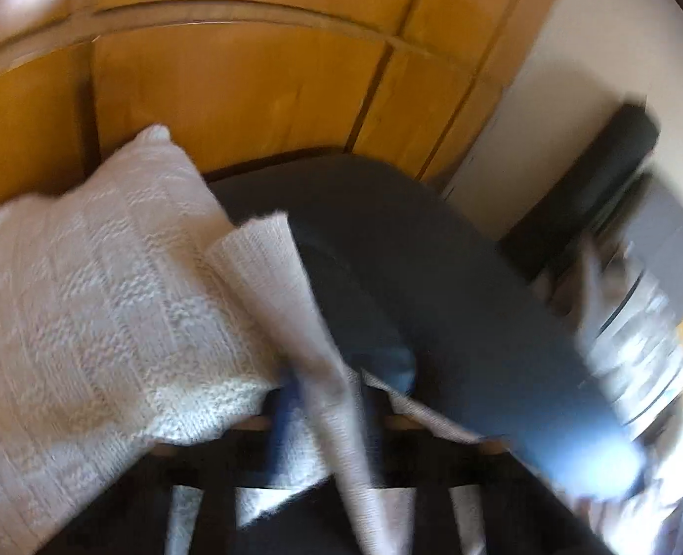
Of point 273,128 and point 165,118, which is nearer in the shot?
point 165,118

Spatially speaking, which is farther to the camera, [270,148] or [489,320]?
[270,148]

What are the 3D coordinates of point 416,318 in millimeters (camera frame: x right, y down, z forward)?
(60, 32, 234)

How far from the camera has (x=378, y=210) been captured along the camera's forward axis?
305mm

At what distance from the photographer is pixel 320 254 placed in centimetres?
24.0

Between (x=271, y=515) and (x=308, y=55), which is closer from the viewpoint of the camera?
(x=271, y=515)

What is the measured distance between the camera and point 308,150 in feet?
1.28

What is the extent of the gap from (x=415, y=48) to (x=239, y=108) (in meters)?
0.31

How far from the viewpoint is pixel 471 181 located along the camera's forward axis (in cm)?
105.2

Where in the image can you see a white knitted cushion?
(81, 332)

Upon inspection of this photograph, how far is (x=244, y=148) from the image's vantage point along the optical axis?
0.30 m

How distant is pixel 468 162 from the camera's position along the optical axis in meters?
1.03

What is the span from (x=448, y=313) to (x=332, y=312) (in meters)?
0.11

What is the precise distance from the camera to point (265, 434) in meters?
0.08

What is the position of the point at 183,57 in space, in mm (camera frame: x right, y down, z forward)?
(-123, -180, 171)

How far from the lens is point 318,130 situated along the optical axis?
1.231ft

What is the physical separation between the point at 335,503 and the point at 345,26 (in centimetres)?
42.9

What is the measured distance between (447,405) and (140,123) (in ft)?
1.06
